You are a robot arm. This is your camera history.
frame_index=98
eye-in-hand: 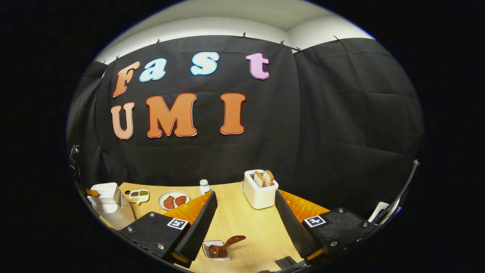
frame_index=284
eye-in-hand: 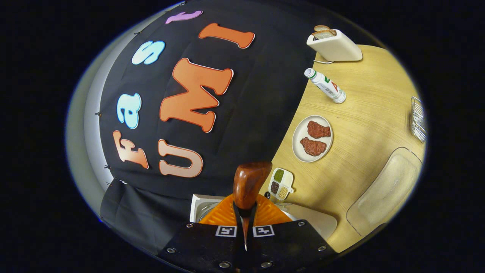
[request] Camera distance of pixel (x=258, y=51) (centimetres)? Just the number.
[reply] 46.0
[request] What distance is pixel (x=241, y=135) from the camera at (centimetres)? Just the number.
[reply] 66.3
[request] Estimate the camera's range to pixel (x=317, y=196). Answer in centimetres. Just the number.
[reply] 34.3
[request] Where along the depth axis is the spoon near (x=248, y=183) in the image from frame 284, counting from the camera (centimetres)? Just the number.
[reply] 8.7
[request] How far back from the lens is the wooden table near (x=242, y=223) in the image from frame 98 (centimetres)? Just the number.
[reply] 39.5
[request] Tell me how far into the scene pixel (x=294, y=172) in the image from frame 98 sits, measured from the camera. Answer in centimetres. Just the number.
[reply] 86.5
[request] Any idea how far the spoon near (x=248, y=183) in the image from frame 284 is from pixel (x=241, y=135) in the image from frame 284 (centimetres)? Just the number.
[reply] 57.9
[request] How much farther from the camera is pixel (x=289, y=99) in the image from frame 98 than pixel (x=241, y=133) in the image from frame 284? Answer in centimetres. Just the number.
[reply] 14.0
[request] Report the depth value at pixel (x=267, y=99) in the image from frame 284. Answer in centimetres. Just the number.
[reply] 59.5
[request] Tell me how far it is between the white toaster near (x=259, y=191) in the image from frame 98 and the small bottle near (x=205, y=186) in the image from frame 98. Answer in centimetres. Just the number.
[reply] 23.7
